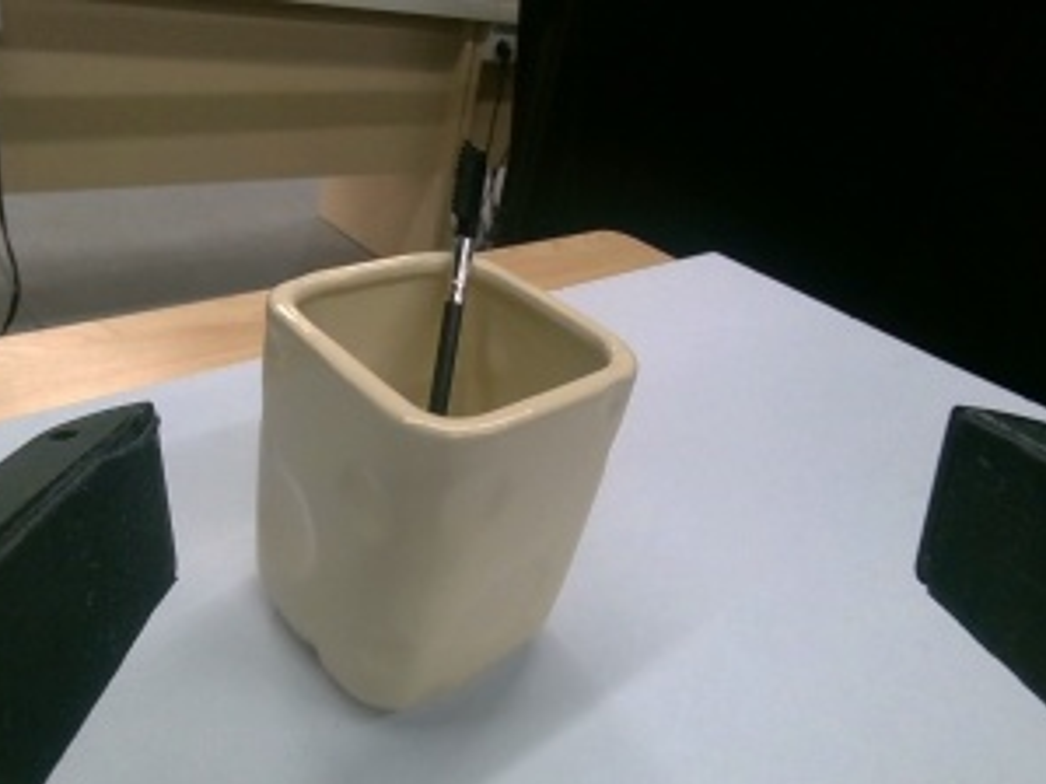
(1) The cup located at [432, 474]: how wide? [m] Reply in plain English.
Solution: The real-world width of the cup located at [432, 474] is close to 0.096 m.
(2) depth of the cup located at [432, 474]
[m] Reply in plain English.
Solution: The camera is separated from the cup located at [432, 474] by 0.169 m.
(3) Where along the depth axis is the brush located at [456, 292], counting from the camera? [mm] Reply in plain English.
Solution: Looking through the camera, the brush located at [456, 292] is about 229 mm away.
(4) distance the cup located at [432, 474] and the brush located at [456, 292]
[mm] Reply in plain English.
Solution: The real-world distance between the cup located at [432, 474] and the brush located at [456, 292] is approximately 78 mm.
